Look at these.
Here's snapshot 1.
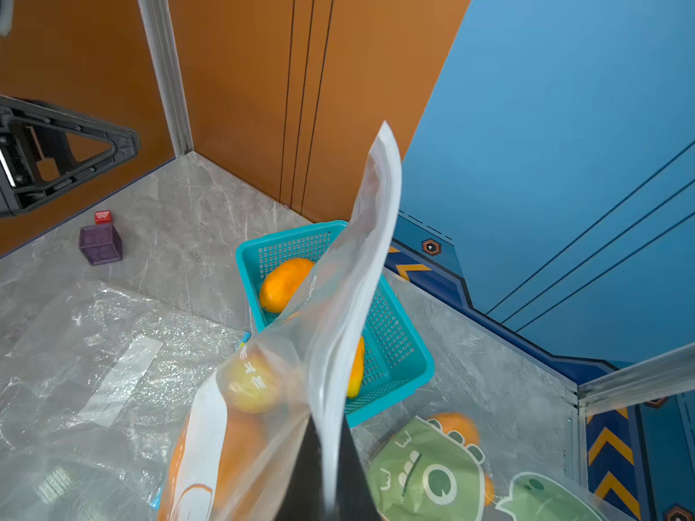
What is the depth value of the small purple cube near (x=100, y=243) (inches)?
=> 21.2 inches.
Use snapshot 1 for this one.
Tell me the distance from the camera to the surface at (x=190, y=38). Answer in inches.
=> 24.3 inches.
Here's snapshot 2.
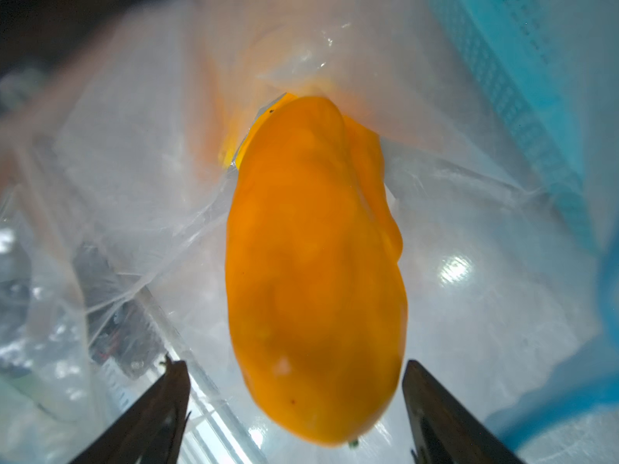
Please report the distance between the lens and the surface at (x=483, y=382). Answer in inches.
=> 9.6 inches.
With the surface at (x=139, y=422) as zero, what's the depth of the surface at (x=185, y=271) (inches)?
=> 10.4 inches.
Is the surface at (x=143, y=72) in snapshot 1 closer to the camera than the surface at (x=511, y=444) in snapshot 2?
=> No.
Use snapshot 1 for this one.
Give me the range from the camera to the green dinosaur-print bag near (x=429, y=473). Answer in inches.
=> 16.6 inches.
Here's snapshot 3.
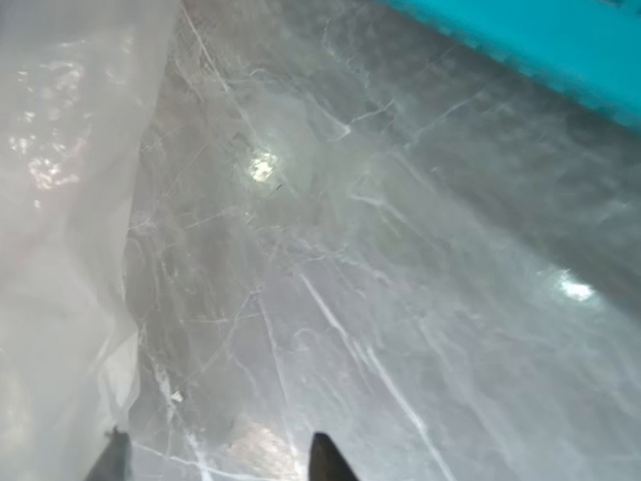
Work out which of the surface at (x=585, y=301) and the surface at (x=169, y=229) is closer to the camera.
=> The surface at (x=585, y=301).
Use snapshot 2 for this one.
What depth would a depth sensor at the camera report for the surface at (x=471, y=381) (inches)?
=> 9.7 inches.
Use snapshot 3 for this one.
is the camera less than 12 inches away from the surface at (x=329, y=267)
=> Yes.
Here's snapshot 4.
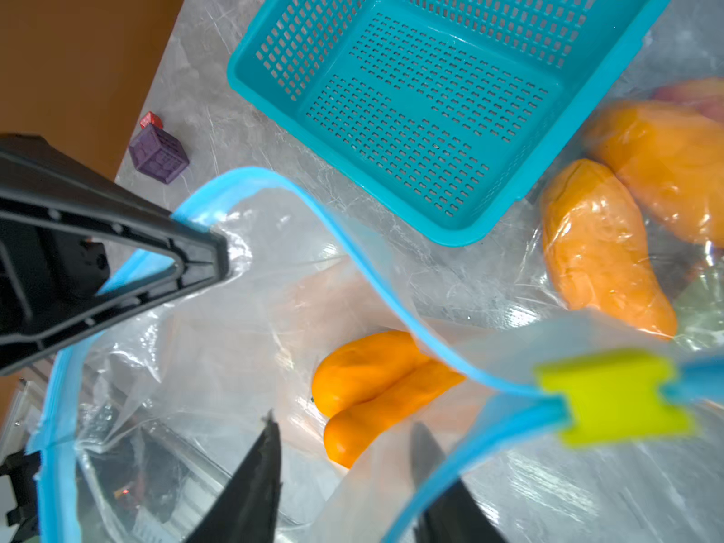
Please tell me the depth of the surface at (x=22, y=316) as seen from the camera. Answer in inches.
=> 3.7 inches.
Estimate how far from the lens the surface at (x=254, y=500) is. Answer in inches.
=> 2.7 inches.
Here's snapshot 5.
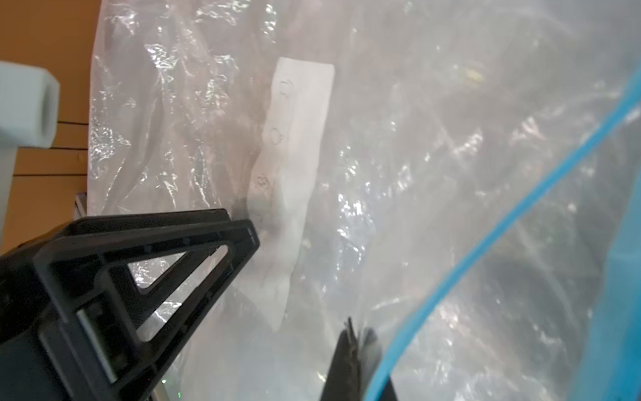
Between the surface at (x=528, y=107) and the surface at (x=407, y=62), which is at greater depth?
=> The surface at (x=407, y=62).
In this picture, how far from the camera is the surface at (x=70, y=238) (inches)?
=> 5.5 inches.
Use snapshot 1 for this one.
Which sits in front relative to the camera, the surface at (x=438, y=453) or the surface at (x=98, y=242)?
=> The surface at (x=438, y=453).
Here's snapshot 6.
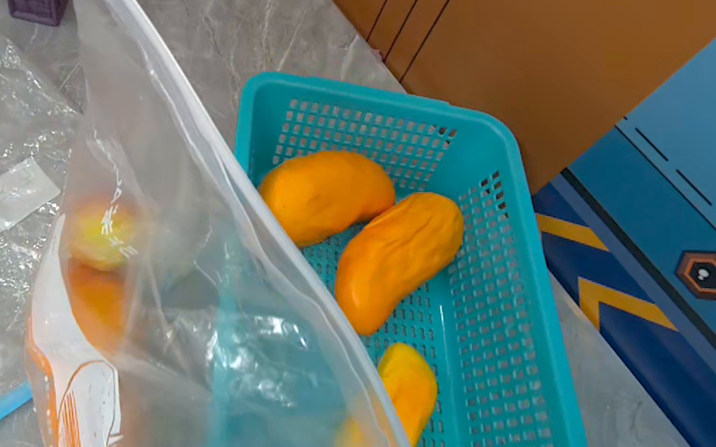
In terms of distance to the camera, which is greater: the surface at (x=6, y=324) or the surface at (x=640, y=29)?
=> The surface at (x=640, y=29).
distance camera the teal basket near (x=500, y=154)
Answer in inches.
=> 21.7 inches.
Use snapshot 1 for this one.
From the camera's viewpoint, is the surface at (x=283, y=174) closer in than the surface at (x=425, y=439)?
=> No.
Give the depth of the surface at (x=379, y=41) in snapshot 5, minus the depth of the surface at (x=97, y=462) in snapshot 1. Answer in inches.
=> -10.4 inches.
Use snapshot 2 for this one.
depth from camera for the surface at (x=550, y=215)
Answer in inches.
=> 9.2 inches.
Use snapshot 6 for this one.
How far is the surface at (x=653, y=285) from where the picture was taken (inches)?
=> 23.4 inches.
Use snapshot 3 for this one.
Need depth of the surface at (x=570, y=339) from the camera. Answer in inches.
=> 7.1 inches.
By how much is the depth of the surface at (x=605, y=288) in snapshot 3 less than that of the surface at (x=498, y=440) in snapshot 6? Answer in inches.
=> 12.1 inches.
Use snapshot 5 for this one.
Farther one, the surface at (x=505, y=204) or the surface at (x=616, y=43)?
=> The surface at (x=505, y=204).
